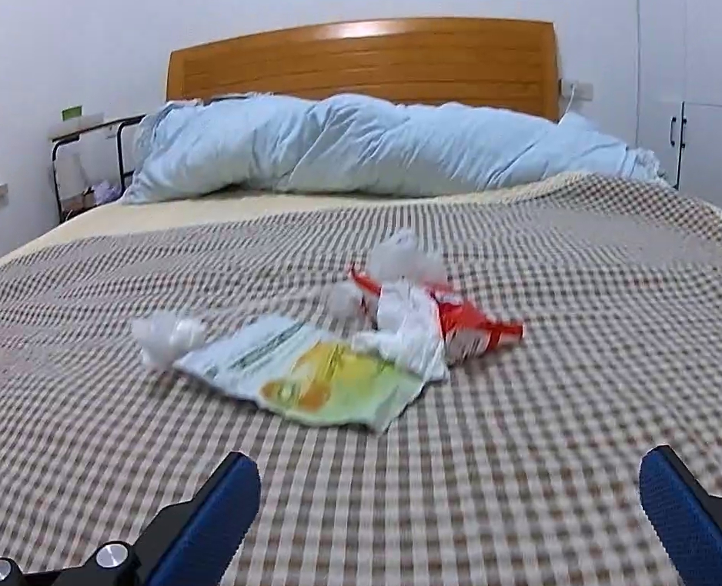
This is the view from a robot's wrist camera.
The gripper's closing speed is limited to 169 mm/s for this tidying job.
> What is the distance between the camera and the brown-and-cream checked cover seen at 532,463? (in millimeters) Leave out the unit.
243
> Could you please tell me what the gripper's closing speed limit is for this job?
The closing speed limit is 169 mm/s.
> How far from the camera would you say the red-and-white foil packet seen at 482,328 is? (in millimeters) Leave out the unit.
363
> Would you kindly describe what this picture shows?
A bed with a checked cover has some wrappers and crumpled white items lying on it, with a light-blue duvet bunched up near a wooden headboard and two blue gripper fingers in the foreground.
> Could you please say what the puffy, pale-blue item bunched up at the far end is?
It appears to be a duvet.
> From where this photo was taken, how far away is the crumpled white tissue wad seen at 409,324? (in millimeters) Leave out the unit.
365
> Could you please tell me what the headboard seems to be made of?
The headboard seems to be made of wood.
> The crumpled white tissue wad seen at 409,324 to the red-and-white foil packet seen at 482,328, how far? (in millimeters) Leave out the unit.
58
